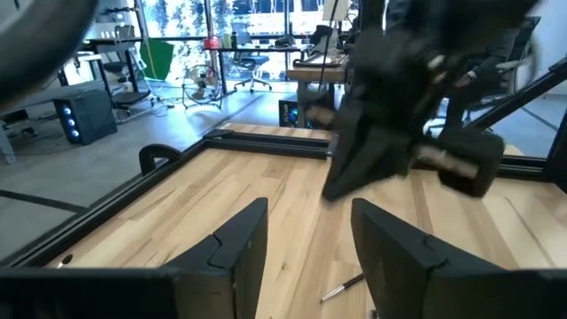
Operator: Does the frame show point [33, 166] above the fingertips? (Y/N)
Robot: Y
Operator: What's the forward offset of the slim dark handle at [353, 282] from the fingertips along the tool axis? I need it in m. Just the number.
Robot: 0.170
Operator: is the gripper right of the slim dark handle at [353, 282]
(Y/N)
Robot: N
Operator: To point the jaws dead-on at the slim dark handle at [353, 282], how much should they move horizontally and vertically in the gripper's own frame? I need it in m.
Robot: right by 0.068; down by 0.190
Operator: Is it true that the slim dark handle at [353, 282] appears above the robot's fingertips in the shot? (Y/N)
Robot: N
